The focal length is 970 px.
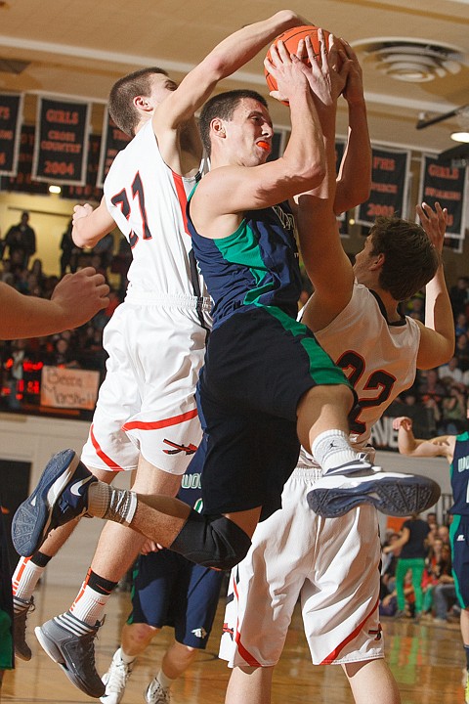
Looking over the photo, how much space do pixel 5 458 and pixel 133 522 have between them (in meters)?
11.9

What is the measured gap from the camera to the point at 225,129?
3947 mm

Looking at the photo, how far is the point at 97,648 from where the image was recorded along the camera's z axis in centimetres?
827

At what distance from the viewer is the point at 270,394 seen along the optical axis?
329cm

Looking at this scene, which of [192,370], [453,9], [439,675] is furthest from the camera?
[453,9]

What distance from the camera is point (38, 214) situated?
22.3 m

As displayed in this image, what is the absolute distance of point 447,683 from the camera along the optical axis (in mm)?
8422

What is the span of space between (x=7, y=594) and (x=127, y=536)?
5.12 feet

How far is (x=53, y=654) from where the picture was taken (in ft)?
13.6

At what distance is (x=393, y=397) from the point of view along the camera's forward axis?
14.0 ft

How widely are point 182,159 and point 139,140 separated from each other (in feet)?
0.89

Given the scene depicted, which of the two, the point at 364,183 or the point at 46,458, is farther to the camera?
the point at 46,458

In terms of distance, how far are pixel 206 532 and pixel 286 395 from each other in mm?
699

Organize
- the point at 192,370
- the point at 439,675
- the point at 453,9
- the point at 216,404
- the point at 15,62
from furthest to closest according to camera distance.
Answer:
the point at 15,62, the point at 453,9, the point at 439,675, the point at 192,370, the point at 216,404

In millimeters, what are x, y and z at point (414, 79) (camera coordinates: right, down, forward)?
(2668, -4028, 14336)

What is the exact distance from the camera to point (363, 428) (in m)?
4.20

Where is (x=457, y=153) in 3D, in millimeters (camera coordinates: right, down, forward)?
(3687, -3283, 15992)

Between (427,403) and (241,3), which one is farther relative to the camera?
(427,403)

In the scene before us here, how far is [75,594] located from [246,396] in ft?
35.5

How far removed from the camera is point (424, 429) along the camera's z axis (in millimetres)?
16297

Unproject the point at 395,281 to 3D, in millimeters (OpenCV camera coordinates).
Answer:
(698, -307, 4203)

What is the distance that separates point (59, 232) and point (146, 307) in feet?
60.8

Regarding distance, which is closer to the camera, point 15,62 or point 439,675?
point 439,675
